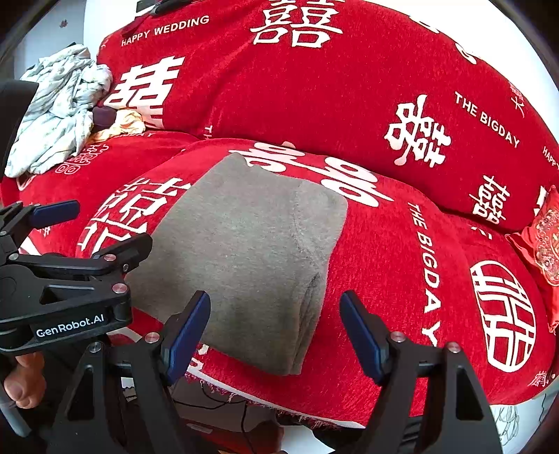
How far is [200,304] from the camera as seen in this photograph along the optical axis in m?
0.10

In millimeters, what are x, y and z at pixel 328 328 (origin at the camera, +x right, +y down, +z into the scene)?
(58, 98, 215)

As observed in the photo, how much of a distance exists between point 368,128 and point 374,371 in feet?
1.73

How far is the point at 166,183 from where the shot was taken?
35.8 centimetres

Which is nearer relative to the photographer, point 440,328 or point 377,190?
point 440,328

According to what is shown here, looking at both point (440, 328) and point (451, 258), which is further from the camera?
point (451, 258)

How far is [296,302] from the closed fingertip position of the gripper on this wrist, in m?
0.06

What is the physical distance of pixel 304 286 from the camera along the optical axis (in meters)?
0.18

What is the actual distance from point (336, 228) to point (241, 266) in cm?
11.0

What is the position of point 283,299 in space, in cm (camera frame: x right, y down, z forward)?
(0.7, 5.4, 18.4)

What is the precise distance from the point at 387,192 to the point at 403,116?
0.681 ft

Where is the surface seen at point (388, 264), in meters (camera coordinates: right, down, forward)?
(0.159, 0.036, 0.271)

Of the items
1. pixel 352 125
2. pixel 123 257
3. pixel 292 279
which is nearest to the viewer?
pixel 123 257

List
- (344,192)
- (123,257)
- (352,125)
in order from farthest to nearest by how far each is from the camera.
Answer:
1. (352,125)
2. (344,192)
3. (123,257)

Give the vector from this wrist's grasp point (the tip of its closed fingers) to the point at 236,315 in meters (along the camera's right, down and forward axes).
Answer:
(-0.035, 0.032, 0.050)

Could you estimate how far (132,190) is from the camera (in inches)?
13.66

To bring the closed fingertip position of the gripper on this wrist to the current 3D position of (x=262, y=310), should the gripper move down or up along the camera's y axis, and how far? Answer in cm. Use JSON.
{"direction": "down", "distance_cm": 2.7}

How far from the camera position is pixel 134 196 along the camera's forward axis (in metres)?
0.33

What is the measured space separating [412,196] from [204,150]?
539 millimetres

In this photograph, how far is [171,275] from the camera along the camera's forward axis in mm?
189

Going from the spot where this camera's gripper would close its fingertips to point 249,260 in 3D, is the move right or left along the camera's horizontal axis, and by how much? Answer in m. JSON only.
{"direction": "left", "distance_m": 0.025}

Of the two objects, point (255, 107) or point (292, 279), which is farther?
point (255, 107)

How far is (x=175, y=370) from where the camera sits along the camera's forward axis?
0.214 feet

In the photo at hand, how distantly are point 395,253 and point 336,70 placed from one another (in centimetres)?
44.4

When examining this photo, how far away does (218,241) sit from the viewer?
0.22 meters

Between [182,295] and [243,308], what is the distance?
0.193ft

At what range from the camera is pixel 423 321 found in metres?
0.22
